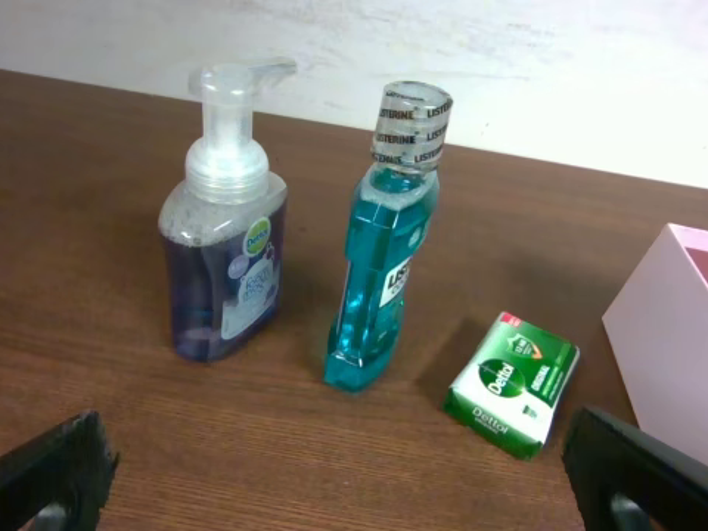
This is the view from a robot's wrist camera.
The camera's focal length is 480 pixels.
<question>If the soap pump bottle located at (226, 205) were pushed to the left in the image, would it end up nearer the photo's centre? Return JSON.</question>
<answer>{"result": "no"}</answer>
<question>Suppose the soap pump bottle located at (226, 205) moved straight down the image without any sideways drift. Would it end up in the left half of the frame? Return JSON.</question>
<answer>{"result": "yes"}</answer>
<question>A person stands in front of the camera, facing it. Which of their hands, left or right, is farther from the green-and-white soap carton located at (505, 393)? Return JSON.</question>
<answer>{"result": "right"}</answer>
